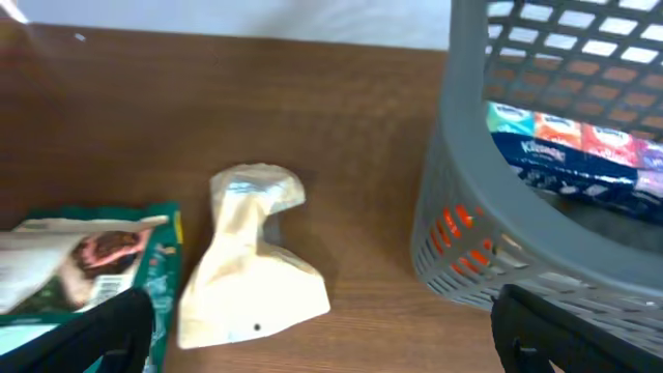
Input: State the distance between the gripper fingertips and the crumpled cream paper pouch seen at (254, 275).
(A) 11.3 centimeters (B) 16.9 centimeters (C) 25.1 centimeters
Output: C
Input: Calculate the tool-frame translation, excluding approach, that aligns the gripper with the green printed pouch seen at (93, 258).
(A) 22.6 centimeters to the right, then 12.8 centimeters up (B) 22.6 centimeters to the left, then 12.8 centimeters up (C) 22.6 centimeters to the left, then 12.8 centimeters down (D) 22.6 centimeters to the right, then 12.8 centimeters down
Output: C
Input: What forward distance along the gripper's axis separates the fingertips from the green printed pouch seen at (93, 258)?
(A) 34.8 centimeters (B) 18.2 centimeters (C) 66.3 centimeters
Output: B
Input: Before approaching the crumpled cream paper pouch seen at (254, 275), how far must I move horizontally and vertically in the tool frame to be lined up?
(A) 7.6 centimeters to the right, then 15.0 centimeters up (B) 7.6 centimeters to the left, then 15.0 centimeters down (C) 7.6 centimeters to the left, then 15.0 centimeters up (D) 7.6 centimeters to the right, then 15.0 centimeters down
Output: B
